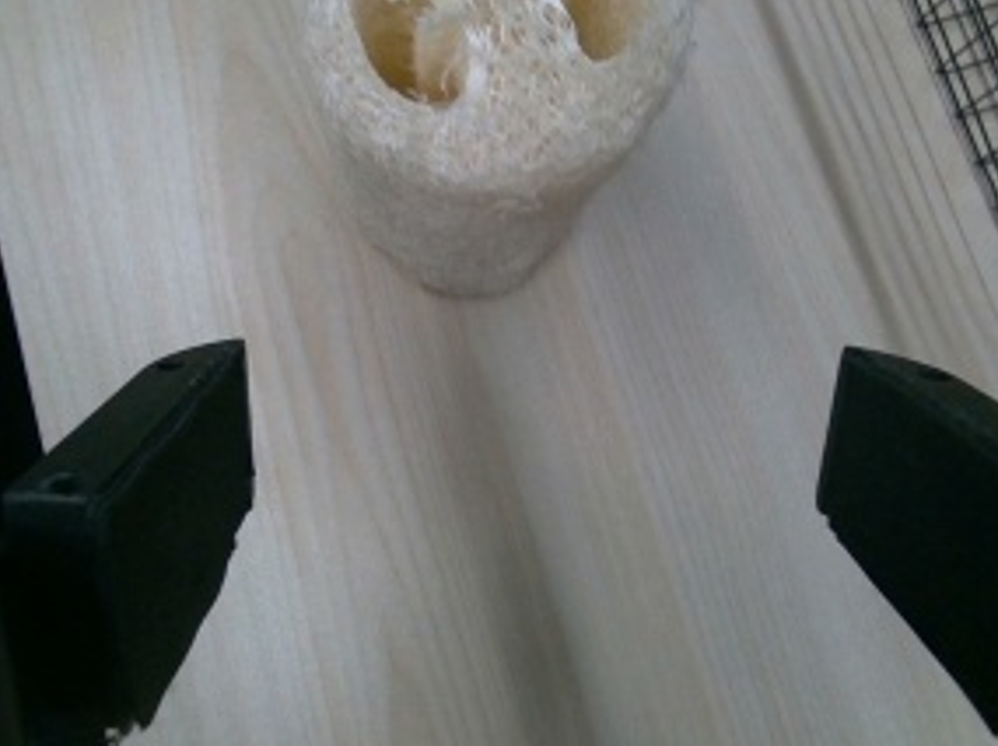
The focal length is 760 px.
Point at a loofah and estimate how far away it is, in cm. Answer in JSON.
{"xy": [502, 15], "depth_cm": 11.6}
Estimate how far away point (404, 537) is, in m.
0.180
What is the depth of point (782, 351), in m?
0.187
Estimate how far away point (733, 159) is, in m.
0.194
